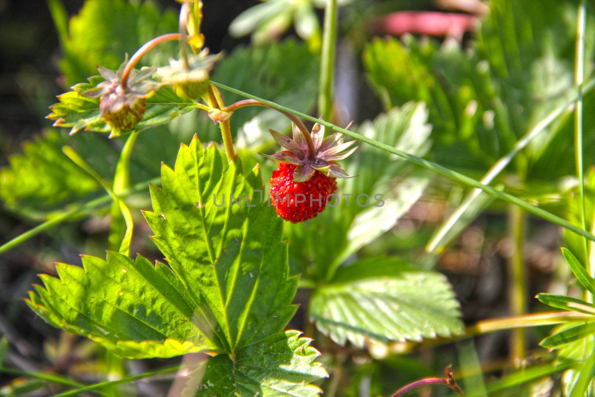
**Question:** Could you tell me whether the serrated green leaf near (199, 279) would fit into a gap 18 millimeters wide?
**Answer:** No.

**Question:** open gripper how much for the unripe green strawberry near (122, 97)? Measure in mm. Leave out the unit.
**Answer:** 8

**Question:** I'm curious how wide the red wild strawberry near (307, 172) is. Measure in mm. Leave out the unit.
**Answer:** 13

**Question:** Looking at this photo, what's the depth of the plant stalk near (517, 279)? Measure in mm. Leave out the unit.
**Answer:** 166

